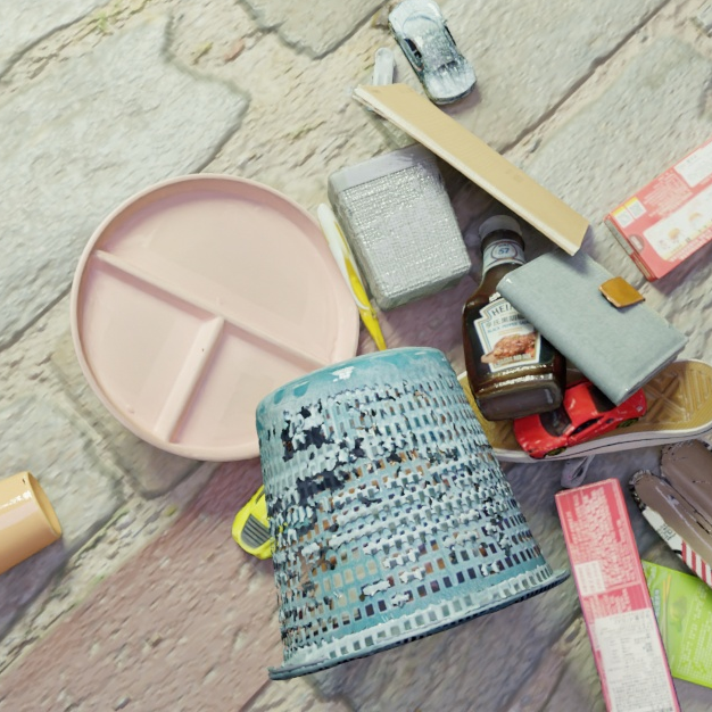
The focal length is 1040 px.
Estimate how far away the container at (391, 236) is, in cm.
87.5
